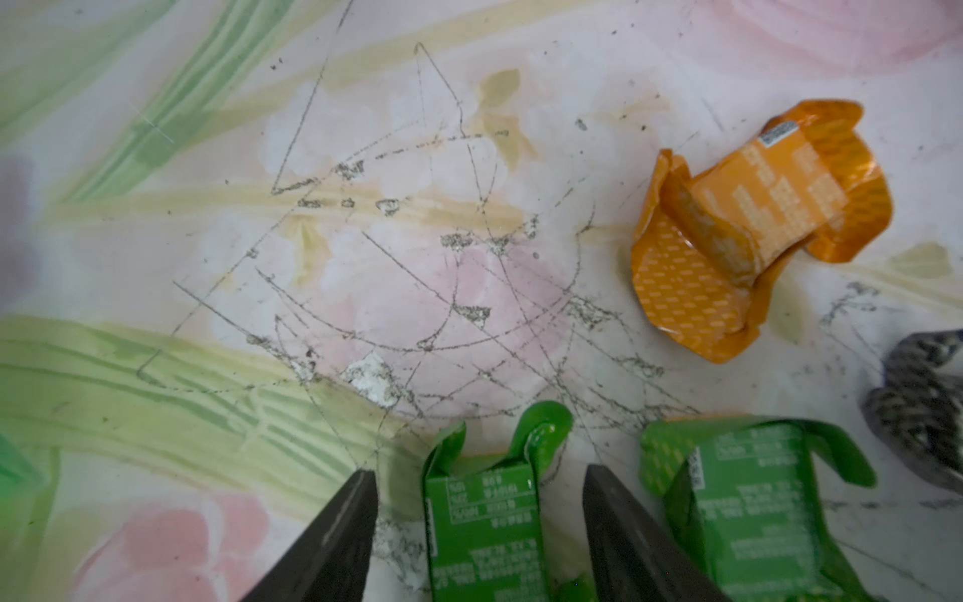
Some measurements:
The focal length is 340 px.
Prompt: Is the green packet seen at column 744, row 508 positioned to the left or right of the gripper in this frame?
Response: right

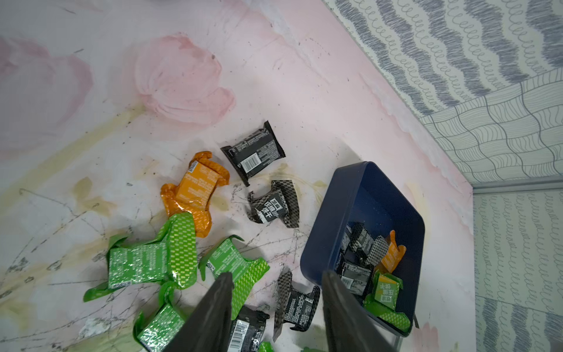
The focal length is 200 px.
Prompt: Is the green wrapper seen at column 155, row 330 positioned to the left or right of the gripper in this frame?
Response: left

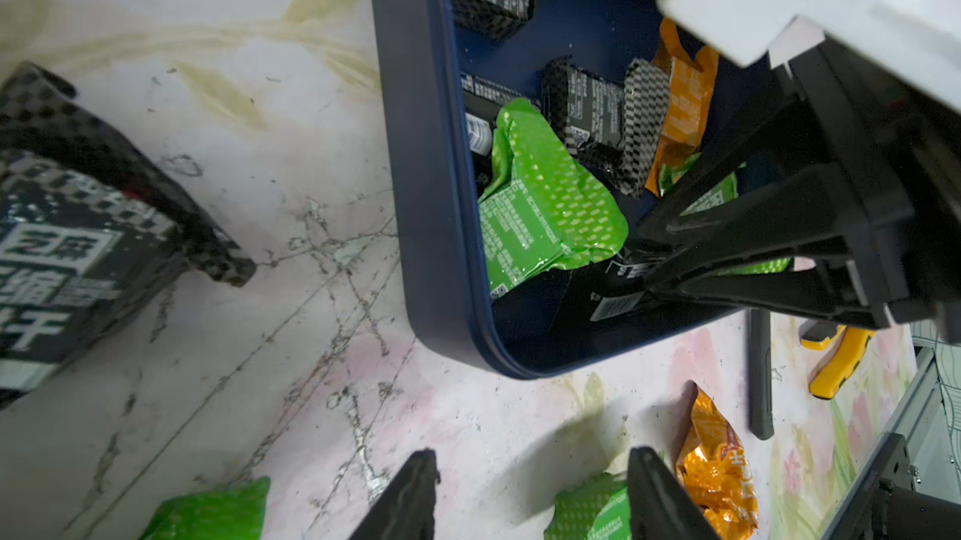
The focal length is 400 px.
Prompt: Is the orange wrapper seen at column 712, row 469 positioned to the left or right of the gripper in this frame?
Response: right

